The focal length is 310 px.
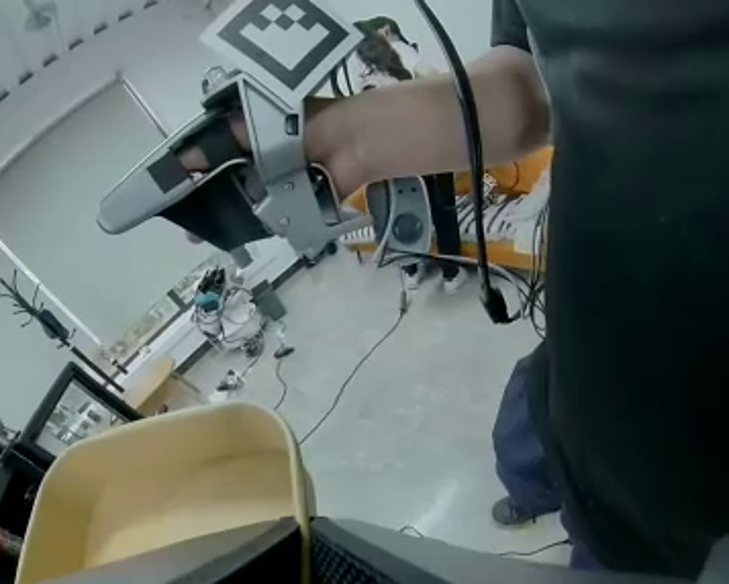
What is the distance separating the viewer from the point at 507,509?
0.79 metres

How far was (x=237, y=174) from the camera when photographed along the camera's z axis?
0.20m

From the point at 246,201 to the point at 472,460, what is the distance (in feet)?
3.82

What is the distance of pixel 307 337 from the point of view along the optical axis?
7.036ft

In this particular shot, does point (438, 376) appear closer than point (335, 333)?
Yes

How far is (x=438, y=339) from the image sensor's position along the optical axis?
1623 mm

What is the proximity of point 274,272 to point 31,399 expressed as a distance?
104.76 inches

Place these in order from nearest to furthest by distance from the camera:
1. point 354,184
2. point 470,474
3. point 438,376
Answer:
1. point 354,184
2. point 470,474
3. point 438,376

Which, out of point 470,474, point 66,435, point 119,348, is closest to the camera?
point 66,435

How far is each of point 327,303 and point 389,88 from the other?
222.9cm

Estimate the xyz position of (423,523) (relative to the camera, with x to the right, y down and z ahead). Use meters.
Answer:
(0.243, 0.781, 0.884)

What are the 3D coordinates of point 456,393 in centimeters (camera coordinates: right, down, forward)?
(41.6, 42.7, 131.1)

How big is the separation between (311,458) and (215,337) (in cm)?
139.3

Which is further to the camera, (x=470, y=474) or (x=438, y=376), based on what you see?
(x=438, y=376)

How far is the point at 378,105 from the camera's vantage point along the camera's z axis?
21.5 cm

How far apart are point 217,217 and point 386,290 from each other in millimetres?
2013

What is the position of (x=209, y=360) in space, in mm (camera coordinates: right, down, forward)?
(-1389, 579, 2483)

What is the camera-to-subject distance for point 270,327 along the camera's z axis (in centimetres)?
247.7

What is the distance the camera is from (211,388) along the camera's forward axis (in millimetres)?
2099

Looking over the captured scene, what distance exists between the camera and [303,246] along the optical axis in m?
0.23

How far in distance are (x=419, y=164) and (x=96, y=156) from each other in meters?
3.10

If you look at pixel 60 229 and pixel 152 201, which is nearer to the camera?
pixel 152 201

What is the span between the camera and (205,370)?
2.37 meters
